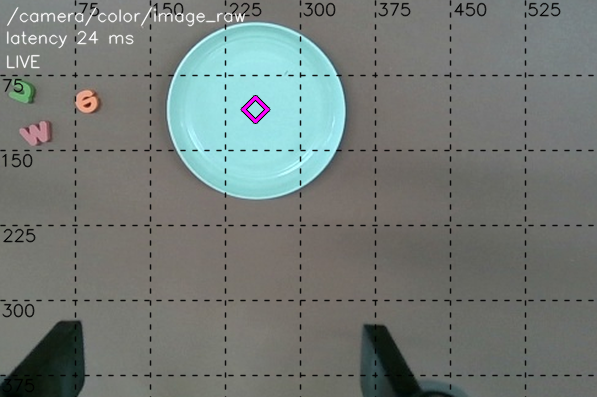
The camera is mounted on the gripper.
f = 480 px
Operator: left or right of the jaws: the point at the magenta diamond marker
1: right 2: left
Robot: 1
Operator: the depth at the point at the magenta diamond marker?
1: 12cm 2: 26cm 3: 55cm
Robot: 3
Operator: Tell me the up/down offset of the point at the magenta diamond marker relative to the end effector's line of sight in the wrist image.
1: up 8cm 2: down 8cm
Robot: 1
